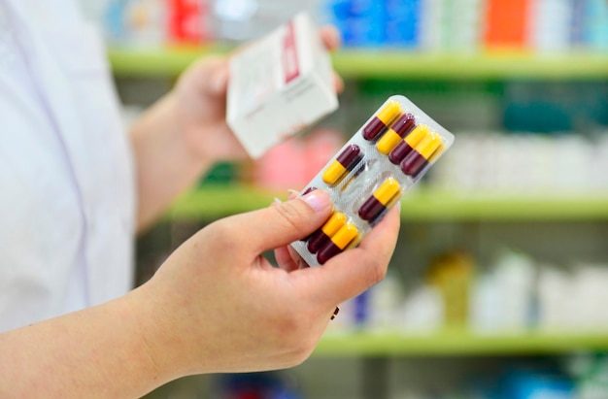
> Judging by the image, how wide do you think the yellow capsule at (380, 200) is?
about 1 cm
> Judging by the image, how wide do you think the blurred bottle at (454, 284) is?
about 5 cm
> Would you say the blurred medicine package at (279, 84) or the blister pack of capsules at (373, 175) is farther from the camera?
the blurred medicine package
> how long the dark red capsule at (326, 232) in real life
about 2 cm
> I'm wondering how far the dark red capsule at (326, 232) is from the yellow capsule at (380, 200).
about 3 cm
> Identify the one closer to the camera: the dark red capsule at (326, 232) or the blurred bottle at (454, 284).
the dark red capsule
